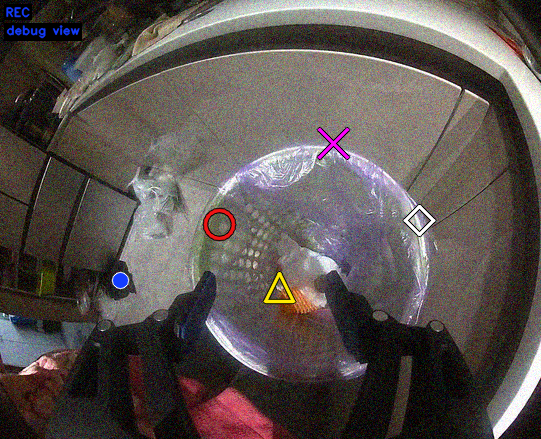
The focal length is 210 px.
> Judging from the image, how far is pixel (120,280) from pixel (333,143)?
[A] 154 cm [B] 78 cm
A
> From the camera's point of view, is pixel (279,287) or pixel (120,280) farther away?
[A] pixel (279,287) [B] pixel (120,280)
B
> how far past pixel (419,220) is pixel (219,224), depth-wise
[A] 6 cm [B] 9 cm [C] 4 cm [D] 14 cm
B
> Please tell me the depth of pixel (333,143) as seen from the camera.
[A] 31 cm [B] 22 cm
A
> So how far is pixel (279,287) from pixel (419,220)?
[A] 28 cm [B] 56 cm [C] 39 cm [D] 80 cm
A
